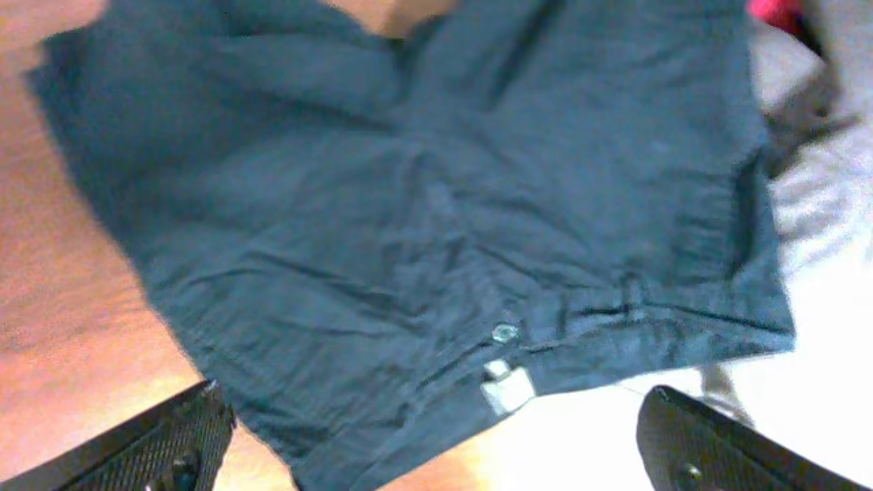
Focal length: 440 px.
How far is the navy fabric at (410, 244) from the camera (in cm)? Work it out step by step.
Physical size ≈ 54.8 cm
Edge pixels: (120, 244), (776, 244)
Size in the image = 776 - 120 = 656 px
Depth = focal length · physical size / size in the image = 440 · 54.8 / 656 = 36.8 cm
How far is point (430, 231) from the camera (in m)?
0.388
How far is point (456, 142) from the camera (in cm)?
38.4
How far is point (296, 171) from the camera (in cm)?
39.7
